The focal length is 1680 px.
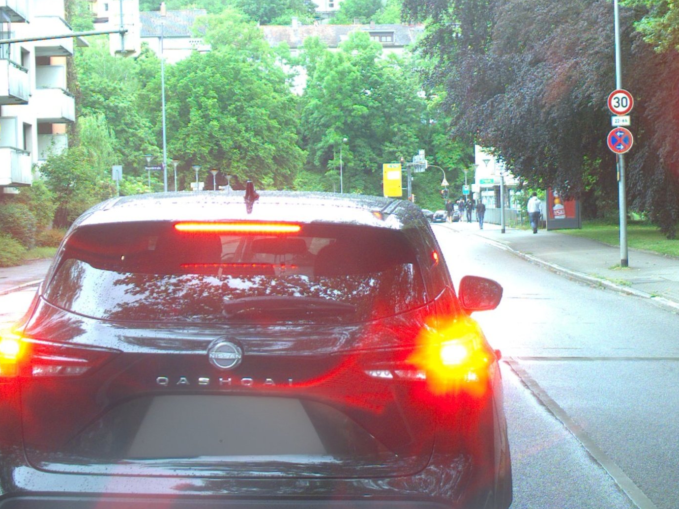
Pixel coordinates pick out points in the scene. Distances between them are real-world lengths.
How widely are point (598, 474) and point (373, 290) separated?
5.04 metres

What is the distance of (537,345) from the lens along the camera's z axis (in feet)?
64.6

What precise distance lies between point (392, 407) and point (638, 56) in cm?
4115

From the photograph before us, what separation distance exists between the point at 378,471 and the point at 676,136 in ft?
161

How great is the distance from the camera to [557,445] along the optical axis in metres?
11.2

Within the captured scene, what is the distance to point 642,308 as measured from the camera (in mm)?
26027

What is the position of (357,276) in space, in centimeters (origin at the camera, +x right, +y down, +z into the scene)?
(6, 7, 523)

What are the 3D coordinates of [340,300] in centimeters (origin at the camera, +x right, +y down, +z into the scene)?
(0, 14, 510)

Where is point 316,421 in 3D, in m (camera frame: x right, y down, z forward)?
(-0.07, 0.51, 5.13)

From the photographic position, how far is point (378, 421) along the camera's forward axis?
5.11 m

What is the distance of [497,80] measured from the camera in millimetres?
58930

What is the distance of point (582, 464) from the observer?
10.4 m

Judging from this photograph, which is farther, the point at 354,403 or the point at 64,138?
the point at 64,138

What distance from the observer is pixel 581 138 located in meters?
57.4

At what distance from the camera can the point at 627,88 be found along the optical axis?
47130 mm

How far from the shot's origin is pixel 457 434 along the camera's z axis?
5.21m

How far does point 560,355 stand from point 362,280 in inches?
513

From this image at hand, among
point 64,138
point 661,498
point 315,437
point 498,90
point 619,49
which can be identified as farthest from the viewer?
point 64,138

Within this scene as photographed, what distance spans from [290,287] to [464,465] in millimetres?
777

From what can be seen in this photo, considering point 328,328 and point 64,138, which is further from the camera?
point 64,138

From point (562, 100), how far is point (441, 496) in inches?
1827

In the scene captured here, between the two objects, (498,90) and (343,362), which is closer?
(343,362)

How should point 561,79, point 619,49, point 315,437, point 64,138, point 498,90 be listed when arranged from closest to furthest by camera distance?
point 315,437, point 619,49, point 561,79, point 498,90, point 64,138
